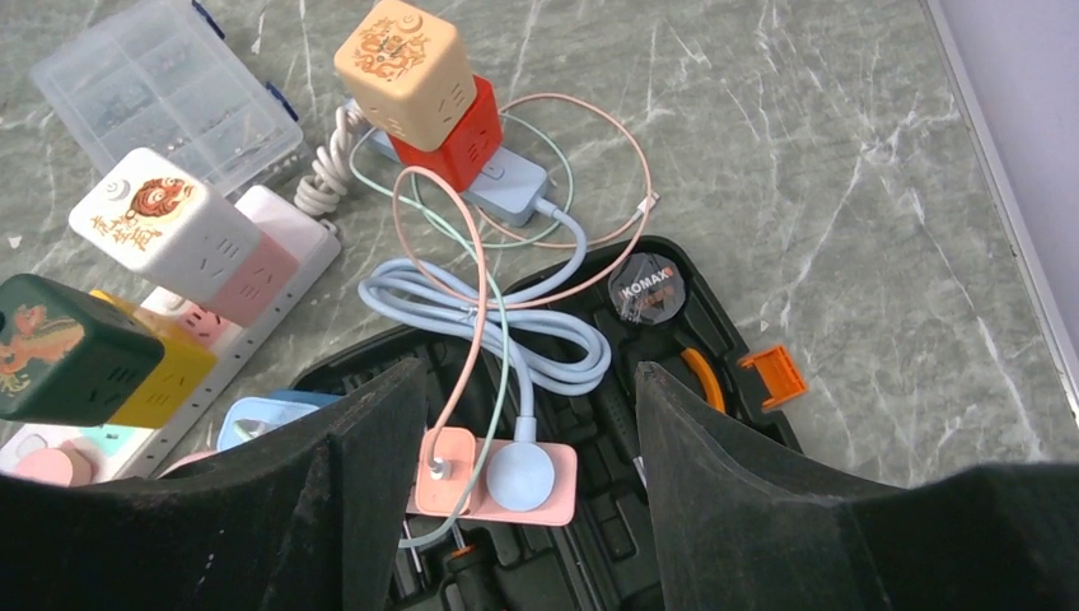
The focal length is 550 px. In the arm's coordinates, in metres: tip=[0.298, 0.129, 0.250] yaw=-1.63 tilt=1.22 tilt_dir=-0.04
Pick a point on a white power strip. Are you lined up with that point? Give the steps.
White power strip: pixel (125, 451)
Where the gripper would land if lowered vertically: (560, 441)
Offset right in the picture ≈ -0.285 m
Offset up in the picture ≈ -0.003 m
Picture right, in the arm's axes = (cos(yaw), sin(yaw)) = (cos(-1.63), sin(-1.63)) = (-0.059, -0.998)
Picture up, in the arm's axes = (-sin(yaw), cos(yaw)) = (0.998, -0.059)
Move = offset right × picture right + offset up × picture up = -0.285 × (-0.059, -0.998) + (-0.003) × (0.998, -0.059) = (0.014, 0.285) m
Target = tip + move = (0.298, 0.129) + (0.014, 0.285) = (0.312, 0.414) m
Length of the move = √(0.014² + 0.285²) = 0.285 m
Lined up (within 0.02 m)? 0.285 ≥ 0.02, so no
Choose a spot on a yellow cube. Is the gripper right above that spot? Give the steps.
Yellow cube: pixel (402, 66)
Where the gripper would land if lowered vertically: (560, 441)
Offset right in the picture ≈ -0.081 m
Offset up in the picture ≈ 0.191 m
Picture right, in the arm's axes = (cos(yaw), sin(yaw)) = (cos(-1.63), sin(-1.63)) = (-0.059, -0.998)
Picture up, in the arm's axes = (-sin(yaw), cos(yaw)) = (0.998, -0.059)
Move = offset right × picture right + offset up × picture up = -0.081 × (-0.059, -0.998) + 0.191 × (0.998, -0.059) = (0.195, 0.070) m
Target = tip + move = (0.298, 0.129) + (0.195, 0.070) = (0.493, 0.199) m
Length of the move = √(0.195² + 0.070²) = 0.207 m
Lined up (within 0.02 m)? 0.207 ≥ 0.02, so no
